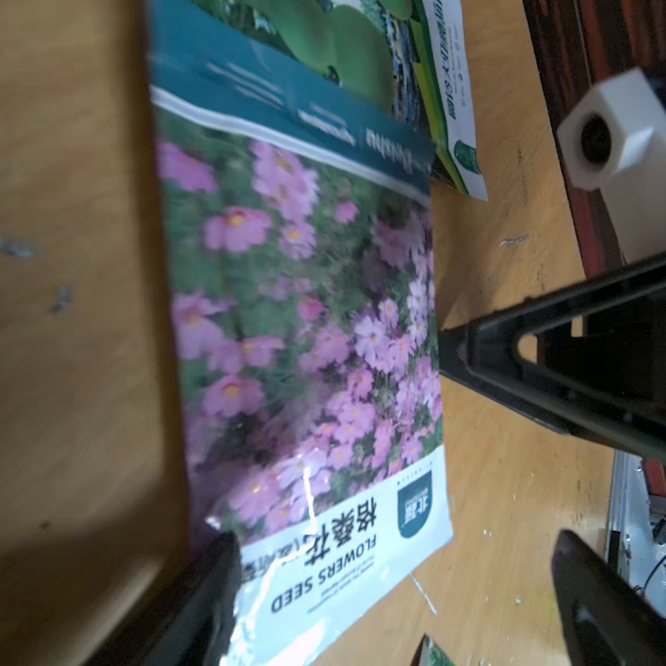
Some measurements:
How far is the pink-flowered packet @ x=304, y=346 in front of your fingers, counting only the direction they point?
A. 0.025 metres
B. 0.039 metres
B.

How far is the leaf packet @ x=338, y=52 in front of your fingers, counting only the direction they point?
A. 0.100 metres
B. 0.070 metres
A.

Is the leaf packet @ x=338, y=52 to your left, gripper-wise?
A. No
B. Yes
B.

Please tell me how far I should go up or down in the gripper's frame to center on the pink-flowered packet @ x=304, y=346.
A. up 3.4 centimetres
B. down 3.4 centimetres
A.

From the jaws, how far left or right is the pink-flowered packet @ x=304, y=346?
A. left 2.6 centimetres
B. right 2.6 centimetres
A.

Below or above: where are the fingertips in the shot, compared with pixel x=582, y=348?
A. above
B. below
B.

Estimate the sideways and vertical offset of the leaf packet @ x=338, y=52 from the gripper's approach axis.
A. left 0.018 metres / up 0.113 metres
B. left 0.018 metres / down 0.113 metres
A.

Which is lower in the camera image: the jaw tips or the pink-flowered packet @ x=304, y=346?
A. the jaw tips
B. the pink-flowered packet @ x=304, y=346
A.

